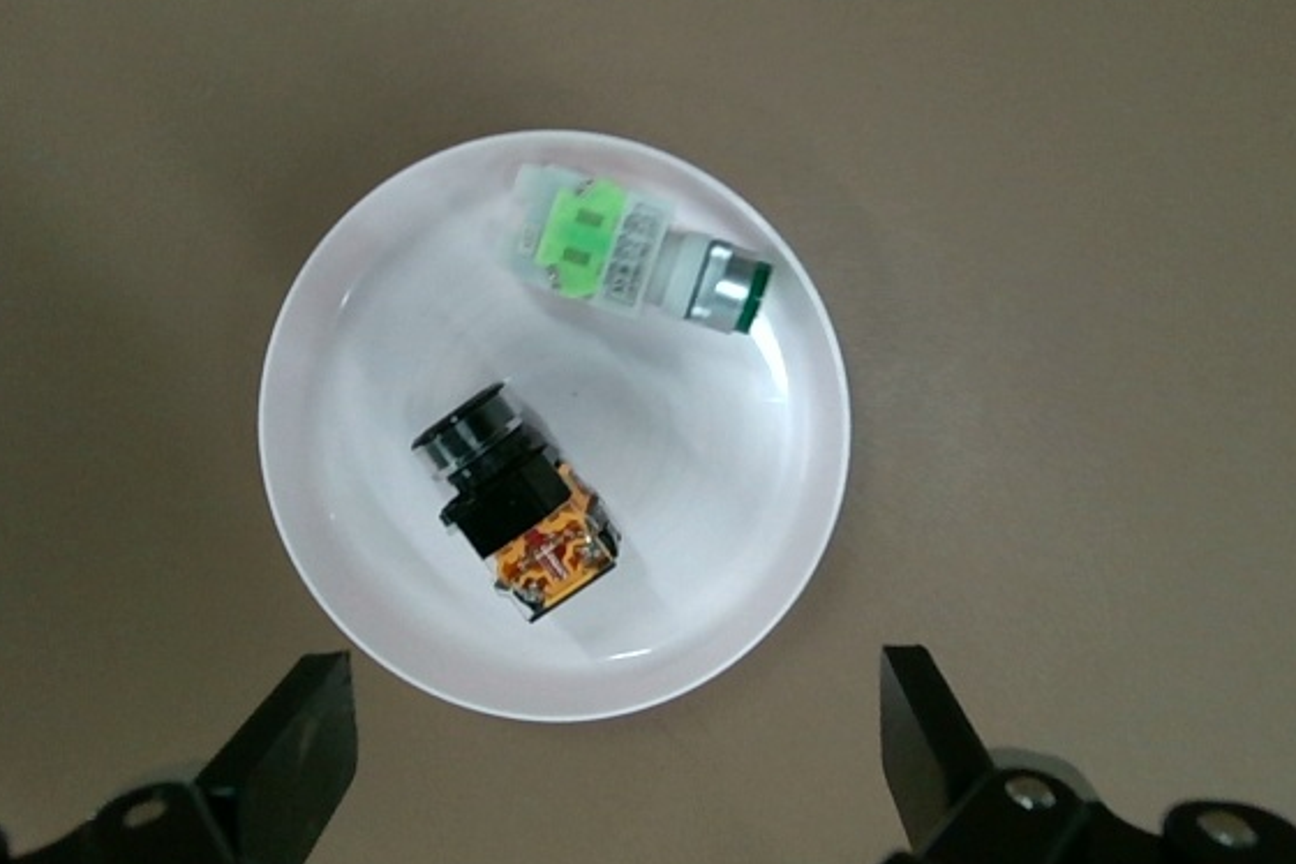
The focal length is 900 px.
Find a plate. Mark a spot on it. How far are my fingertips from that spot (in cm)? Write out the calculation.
Where the fingertips would meet: at (616, 664), depth ≈ 16.4 cm
Plate: at (708, 437), depth ≈ 29.3 cm
Forward = object depth − fingertip depth = 29.3 − 16.4 = 12.9 cm
Right of the fingertips ≈ 2.2 cm
Down from the fingertips ≈ -2.7 cm
Straight-line distance = √(forward² + right² + down²) = √(12.9² + 2.2² + (-2.7)²) = 13.4 cm
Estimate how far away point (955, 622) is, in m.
0.295
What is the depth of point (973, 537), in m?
0.294
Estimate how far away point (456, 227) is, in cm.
29.1
